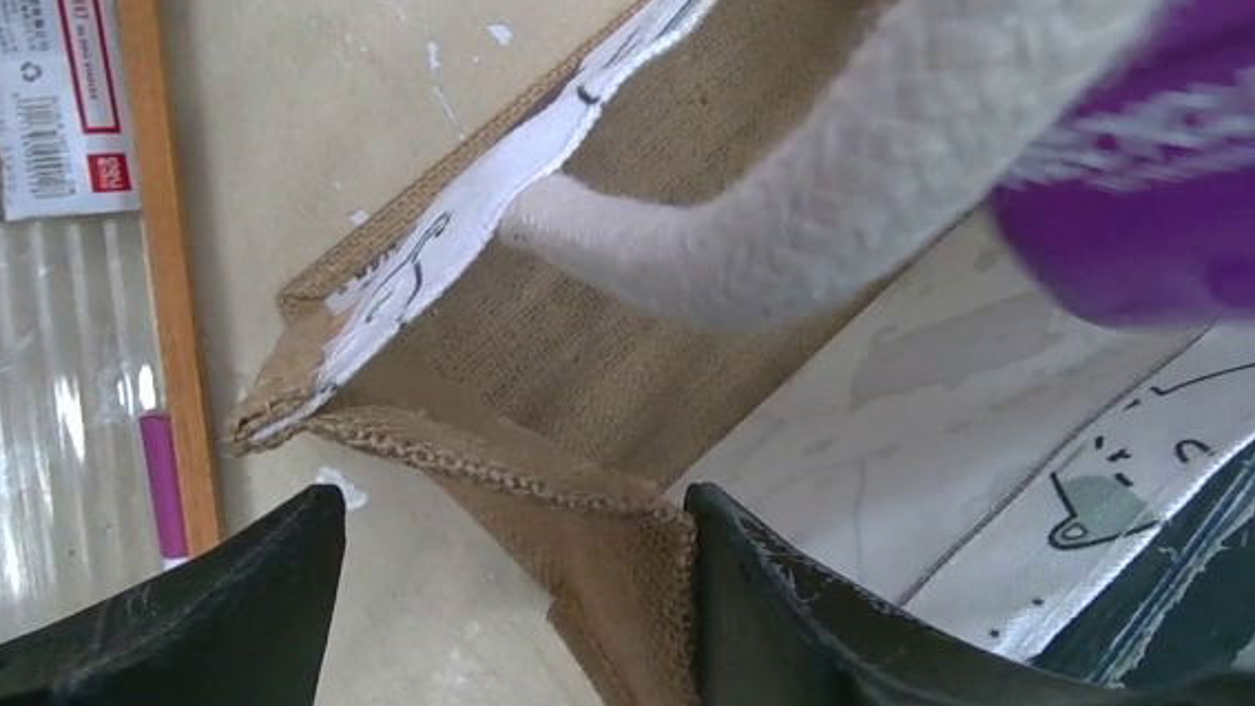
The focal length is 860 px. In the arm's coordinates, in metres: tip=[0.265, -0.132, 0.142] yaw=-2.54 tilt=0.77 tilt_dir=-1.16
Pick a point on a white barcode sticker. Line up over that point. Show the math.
White barcode sticker: at (36, 78)
Spot straight below the gripper: (455, 407)
Error right in the picture ≈ -0.109 m
Error up in the picture ≈ 0.091 m
Picture right, in the arm's axes = (cos(yaw), sin(yaw)) = (cos(-2.54), sin(-2.54)) = (-0.824, -0.566)
Picture up, in the arm's axes = (-sin(yaw), cos(yaw)) = (0.566, -0.824)
Move = error right × picture right + error up × picture up = -0.109 × (-0.824, -0.566) + 0.091 × (0.566, -0.824) = (0.141, -0.013) m
Target = tip + move = (0.265, -0.132) + (0.141, -0.013) = (0.406, -0.145) m
Distance to move = √(0.141² + (-0.013)²) = 0.142 m
Lined up already (within 0.02 m)? 0.142 ≥ 0.02, so no
